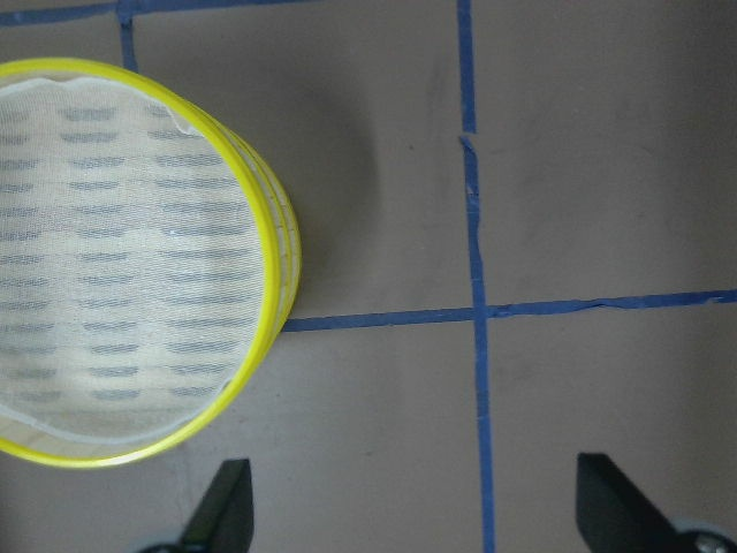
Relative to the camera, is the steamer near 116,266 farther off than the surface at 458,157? No.
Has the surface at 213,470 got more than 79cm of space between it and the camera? No.
